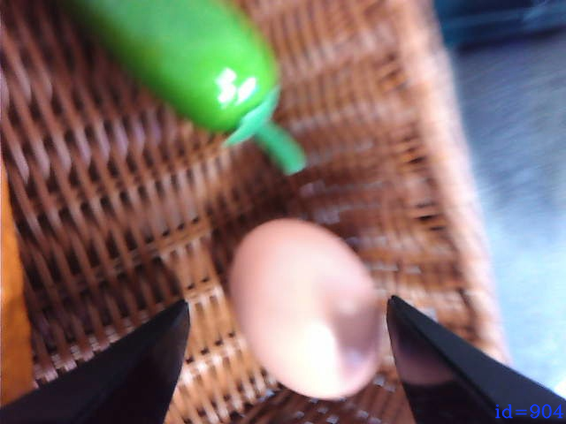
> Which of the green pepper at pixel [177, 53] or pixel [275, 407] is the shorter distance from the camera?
the green pepper at pixel [177, 53]
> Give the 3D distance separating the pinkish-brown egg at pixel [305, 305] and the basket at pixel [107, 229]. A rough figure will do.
7 cm
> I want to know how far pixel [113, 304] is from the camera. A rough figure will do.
13 cm
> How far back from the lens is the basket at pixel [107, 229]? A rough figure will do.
13 cm
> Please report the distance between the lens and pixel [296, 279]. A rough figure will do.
12 cm
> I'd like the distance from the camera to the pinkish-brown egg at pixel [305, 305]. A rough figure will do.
12 cm
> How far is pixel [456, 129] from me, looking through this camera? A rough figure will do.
20 cm
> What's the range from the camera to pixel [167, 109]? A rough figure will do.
13 cm
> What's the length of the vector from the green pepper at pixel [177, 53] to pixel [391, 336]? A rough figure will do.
10 cm
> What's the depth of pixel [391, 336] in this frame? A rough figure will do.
12 cm
